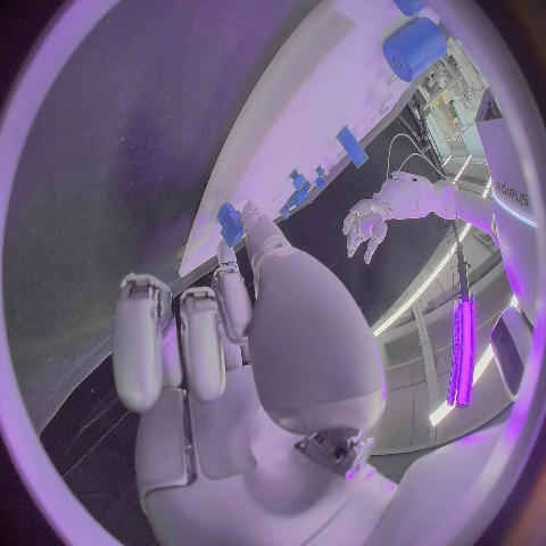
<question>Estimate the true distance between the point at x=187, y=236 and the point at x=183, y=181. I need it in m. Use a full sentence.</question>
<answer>The point at x=187, y=236 and the point at x=183, y=181 sit about 0.055 metres from each other.</answer>
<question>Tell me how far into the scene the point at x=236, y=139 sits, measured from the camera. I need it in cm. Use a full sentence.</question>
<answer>The distance between the lens and the point at x=236, y=139 is 6.7 centimetres.</answer>
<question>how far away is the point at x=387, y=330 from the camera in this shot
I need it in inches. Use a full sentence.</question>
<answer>The camera is separated from the point at x=387, y=330 by 87.2 inches.</answer>
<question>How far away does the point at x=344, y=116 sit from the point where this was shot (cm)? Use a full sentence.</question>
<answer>Seen from the camera, the point at x=344, y=116 lies at a depth of 9.6 centimetres.</answer>
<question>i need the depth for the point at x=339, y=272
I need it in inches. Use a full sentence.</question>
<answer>From where the picture was taken, the point at x=339, y=272 is about 45.6 inches away.</answer>
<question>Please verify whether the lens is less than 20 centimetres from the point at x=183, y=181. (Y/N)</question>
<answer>Y</answer>
